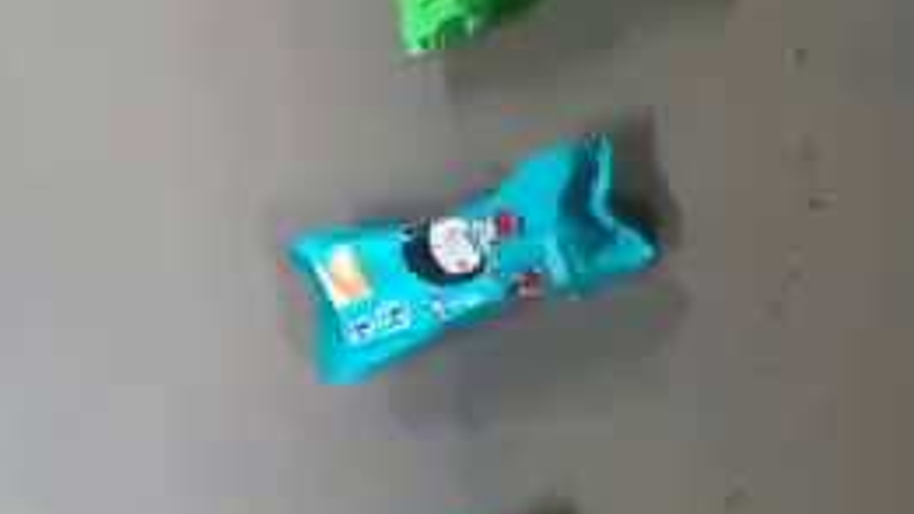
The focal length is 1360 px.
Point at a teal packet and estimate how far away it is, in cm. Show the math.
Pixel: (397, 284)
Endpoints: (321, 312), (612, 201)
Span in the image = √((612 - 321)² + (312 - 201)²) = 311 px
True span ≈ 11.4 cm
Distance from the camera = focal length × true span / span in the image = 1360 × 11.4 / 311 = 49.9 cm
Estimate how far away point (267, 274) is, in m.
0.531
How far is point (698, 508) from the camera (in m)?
0.537
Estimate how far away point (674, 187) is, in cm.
51.8
